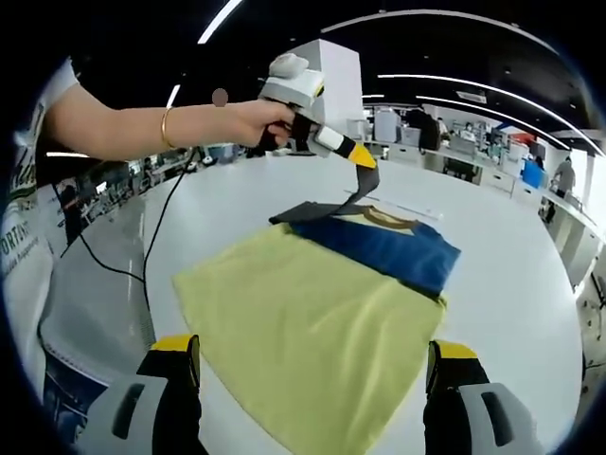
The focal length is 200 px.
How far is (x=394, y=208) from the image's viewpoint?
1.566ft

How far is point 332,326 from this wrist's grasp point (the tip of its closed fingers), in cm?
9.7

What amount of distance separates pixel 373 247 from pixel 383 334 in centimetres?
16.7

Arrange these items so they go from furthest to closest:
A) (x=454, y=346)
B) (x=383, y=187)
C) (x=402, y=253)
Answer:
(x=383, y=187), (x=402, y=253), (x=454, y=346)

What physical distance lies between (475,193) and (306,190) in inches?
27.08

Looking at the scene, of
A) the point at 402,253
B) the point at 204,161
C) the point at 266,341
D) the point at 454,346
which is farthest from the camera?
the point at 204,161

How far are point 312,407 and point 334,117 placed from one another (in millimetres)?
3226

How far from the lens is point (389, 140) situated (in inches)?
84.36

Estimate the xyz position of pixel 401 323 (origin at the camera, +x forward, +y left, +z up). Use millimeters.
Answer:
(208, -107, -91)

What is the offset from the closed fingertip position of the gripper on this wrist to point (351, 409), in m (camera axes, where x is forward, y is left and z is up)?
(0.006, -0.025, -0.091)

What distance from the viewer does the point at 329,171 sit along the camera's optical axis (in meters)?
0.83

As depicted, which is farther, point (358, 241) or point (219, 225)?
point (219, 225)

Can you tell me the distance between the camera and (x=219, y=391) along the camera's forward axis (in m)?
0.15

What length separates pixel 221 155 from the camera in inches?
56.70

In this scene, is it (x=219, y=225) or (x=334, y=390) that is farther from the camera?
(x=219, y=225)

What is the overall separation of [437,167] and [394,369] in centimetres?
312.8

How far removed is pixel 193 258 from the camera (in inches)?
13.71

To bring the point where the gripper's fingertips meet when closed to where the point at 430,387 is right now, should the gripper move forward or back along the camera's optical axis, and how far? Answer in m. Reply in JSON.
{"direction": "back", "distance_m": 0.061}

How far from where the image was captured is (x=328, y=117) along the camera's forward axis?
2497 millimetres

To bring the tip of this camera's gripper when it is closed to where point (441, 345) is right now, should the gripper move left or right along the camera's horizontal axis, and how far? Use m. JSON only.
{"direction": "right", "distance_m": 0.061}

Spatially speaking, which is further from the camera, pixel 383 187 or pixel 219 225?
pixel 383 187

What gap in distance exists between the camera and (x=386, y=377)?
0.16m

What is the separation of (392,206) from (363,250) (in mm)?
233

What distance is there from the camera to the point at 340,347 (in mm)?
194

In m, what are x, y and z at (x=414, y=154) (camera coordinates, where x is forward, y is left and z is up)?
(1.959, -1.207, 1.082)

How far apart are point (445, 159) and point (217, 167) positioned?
10.392ft

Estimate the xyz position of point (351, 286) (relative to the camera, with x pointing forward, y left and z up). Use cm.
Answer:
(26.8, -5.5, -5.5)
